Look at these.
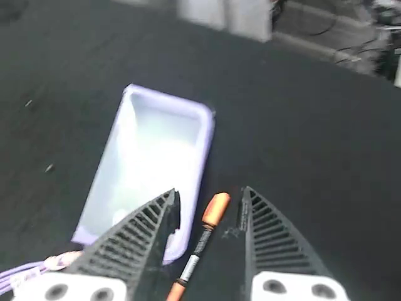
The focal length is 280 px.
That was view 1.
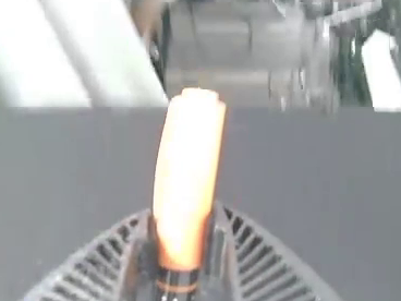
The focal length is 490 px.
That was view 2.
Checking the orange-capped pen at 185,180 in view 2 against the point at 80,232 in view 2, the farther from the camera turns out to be the point at 80,232 in view 2.
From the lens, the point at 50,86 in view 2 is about 49.1 cm away.
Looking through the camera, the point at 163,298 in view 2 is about 13.1 cm away.
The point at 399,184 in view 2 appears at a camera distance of 34.7 cm.
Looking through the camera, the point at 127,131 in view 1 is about 38.6 cm away.
